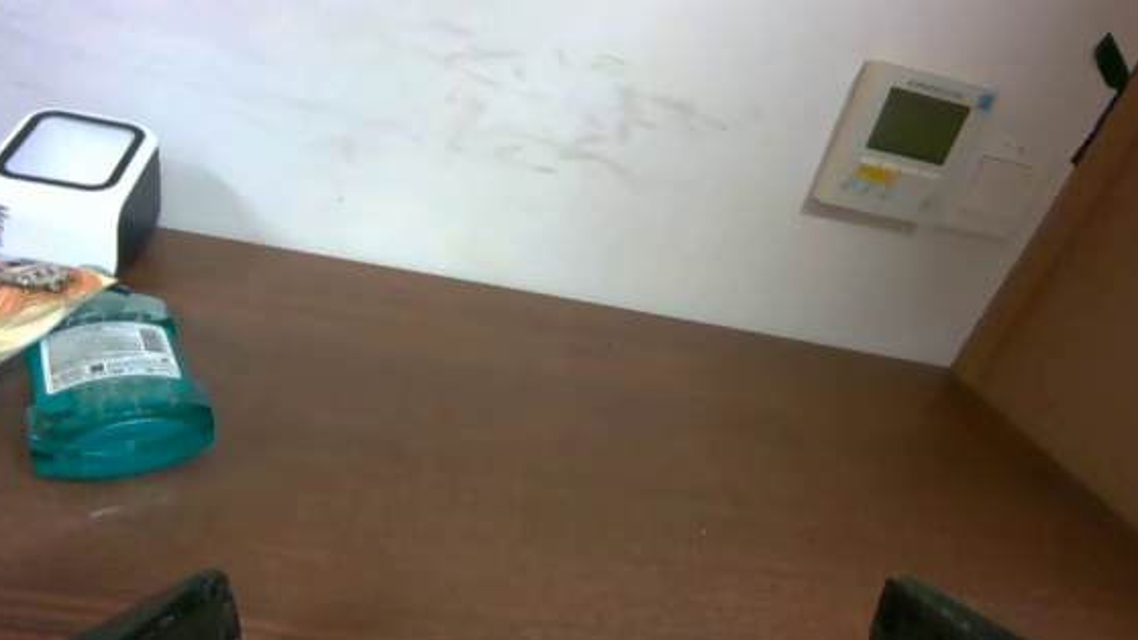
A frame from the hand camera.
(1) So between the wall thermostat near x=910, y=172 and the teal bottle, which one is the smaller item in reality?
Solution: The teal bottle.
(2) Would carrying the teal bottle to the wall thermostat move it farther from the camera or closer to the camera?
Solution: Farther.
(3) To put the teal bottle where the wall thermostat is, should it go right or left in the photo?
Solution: Right.
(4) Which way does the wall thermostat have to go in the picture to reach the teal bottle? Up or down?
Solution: Down.
